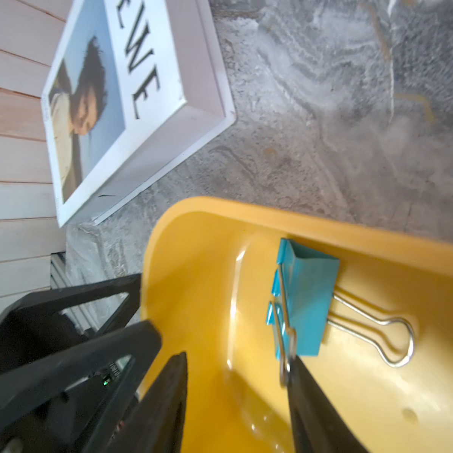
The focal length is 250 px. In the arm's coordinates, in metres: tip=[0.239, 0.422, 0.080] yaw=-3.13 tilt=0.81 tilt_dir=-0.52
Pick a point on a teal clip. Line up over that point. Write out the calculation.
Teal clip: at (310, 297)
Going straight down, the gripper lands at: (290, 330)
Gap right in the picture ≈ 0.009 m
Gap up in the picture ≈ 0.017 m
Picture right, in the arm's axes = (cos(yaw), sin(yaw)) = (cos(-3.13), sin(-3.13)) = (-1.000, -0.012)
Picture up, in the arm's axes = (-sin(yaw), cos(yaw)) = (0.012, -1.000)
Move = gap right * picture right + gap up * picture up = 0.009 * (-1.000, -0.012) + 0.017 * (0.012, -1.000) = (-0.009, -0.017) m
New position = tip + move = (0.239, 0.422) + (-0.009, -0.017) = (0.230, 0.405) m
Length of the move = sqrt((-0.009)^2 + (-0.017)^2) = 0.019 m
Already lined up (within 0.02 m)? 0.019 < 0.02, so yes
